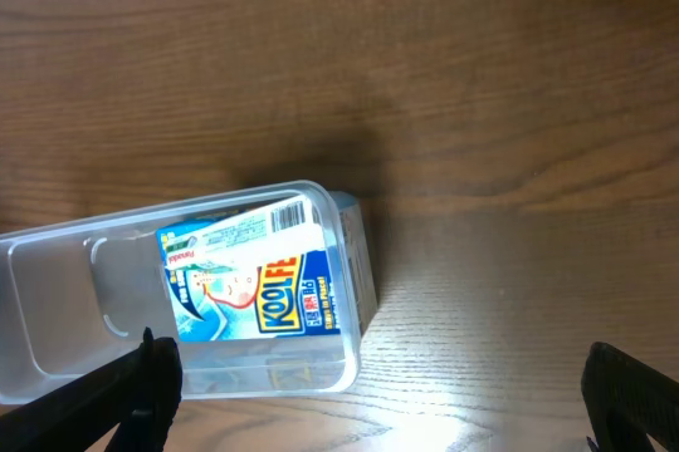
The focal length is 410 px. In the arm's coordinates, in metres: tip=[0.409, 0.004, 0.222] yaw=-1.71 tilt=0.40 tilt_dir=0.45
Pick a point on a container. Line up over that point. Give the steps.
Container: at (76, 294)
Going straight down, the gripper lands at: (450, 240)
Gap right in the image ≈ -0.360 m
Gap up in the image ≈ -0.067 m
Image right, in the arm's axes = (cos(yaw), sin(yaw)) = (cos(-1.71), sin(-1.71)) = (-0.139, -0.990)
Image up, in the arm's axes = (-sin(yaw), cos(yaw)) = (0.990, -0.139)
Move = gap right * image right + gap up * image up = -0.360 * (-0.139, -0.990) + (-0.067) * (0.990, -0.139) = (-0.016, 0.366) m
Target = tip + move = (0.409, 0.004) + (-0.016, 0.366) = (0.393, 0.370) m
Length of the move = sqrt((-0.016)^2 + 0.366^2) = 0.366 m
Lined up before moving (within 0.02 m)? 0.366 >= 0.02, so no
